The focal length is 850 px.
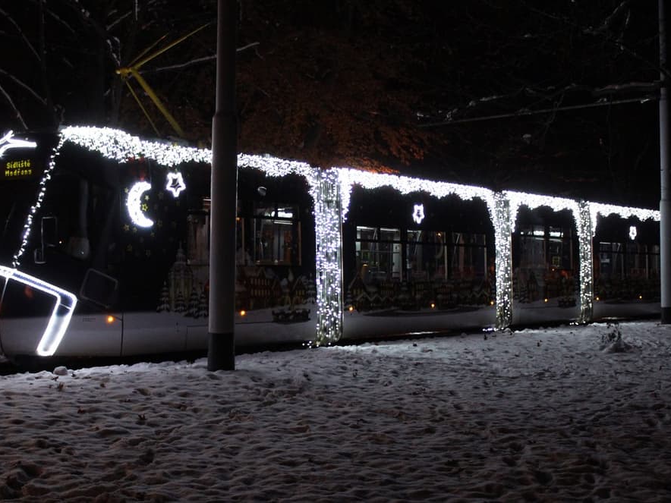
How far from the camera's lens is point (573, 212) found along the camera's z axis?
67.4 feet

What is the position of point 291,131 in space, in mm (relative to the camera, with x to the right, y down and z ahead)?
(-1143, -3090, 21810)

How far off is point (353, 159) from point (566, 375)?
463 inches

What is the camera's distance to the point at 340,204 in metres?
14.5

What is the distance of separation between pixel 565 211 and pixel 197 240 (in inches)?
435

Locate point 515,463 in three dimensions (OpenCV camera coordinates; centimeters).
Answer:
(138, 163, 647)

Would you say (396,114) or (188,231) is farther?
(396,114)

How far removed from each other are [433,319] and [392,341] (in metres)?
0.96

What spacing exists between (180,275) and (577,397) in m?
5.56

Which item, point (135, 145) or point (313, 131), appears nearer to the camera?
point (135, 145)

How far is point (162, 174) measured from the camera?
11.8 meters

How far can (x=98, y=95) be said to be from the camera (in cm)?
1947

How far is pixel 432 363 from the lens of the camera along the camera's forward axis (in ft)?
40.9

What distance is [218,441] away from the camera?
7.09 meters

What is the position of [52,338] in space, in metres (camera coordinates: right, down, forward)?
(-3.42, 1.05, 10.26)

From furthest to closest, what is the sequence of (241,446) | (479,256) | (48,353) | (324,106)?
(324,106)
(479,256)
(48,353)
(241,446)

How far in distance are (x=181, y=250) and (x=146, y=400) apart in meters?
3.66

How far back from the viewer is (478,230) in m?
17.7

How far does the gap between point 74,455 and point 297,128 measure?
16.1 meters

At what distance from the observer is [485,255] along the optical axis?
58.5 feet

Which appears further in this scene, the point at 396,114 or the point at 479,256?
the point at 396,114

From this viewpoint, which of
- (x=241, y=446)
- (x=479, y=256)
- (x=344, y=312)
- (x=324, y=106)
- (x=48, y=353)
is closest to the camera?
(x=241, y=446)

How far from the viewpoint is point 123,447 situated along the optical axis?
22.0 feet
